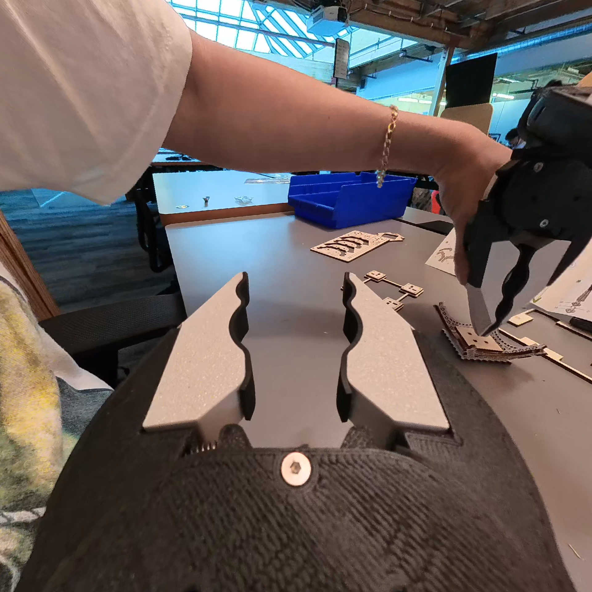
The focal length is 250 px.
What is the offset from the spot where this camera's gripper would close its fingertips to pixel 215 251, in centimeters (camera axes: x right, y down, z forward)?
(-15.5, -7.2, 32.7)

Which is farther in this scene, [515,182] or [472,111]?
[472,111]

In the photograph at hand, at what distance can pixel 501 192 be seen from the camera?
18.0 centimetres

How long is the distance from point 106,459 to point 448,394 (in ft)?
0.279

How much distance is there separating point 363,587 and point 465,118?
7.521 feet

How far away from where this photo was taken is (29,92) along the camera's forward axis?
138mm

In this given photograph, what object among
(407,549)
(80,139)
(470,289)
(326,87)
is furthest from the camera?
(470,289)

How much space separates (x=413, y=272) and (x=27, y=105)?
1.456 ft

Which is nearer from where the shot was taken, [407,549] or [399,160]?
[407,549]

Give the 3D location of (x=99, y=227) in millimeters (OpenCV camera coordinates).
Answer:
(-2369, -827, 2993)

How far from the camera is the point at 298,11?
166.56 inches

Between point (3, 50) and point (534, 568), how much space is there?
26.7cm

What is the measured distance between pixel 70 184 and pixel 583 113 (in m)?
0.334

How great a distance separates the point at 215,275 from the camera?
391 millimetres

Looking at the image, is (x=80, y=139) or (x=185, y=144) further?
(x=185, y=144)

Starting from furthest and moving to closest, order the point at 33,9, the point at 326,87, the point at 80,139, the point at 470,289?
the point at 470,289
the point at 326,87
the point at 80,139
the point at 33,9

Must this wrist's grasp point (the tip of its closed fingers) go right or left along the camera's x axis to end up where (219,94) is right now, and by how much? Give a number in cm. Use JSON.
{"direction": "left", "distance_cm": 5.7}

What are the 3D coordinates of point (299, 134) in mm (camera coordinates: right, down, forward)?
(3, -134, 206)

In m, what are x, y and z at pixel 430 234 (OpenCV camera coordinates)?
(0.315, -0.143, 0.582)

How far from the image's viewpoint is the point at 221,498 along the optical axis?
0.045m

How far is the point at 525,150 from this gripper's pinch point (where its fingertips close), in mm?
179

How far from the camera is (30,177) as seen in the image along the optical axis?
0.551 feet

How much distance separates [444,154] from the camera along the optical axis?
0.691ft

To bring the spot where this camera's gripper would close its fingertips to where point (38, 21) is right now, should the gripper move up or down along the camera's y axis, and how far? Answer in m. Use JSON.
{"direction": "up", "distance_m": 0.126}

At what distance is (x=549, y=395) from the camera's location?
20.8 centimetres

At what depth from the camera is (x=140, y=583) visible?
37mm

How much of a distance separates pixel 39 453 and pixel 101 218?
4.228 meters
